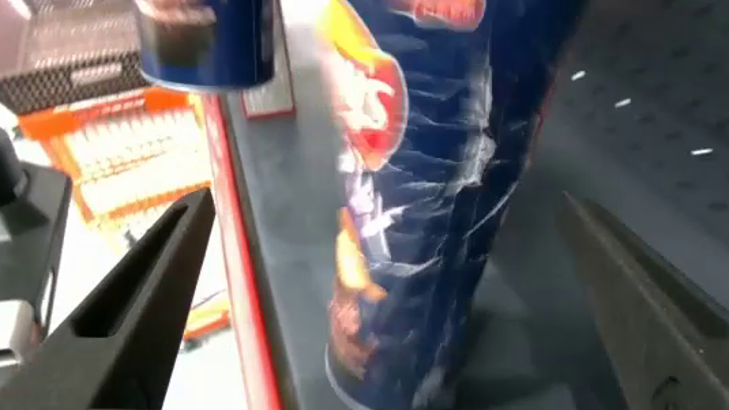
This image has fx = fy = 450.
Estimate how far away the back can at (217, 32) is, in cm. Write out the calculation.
Real size ≈ 5.9 cm
Opposite edges: (139, 32), (273, 32)
Size in the image = 273 - 139 = 134 px
Distance = focal length × real size / size in the image = 450 × 5.9 / 134 = 19.8 cm
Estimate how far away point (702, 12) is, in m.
0.279
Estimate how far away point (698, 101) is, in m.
0.294
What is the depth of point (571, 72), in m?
0.392
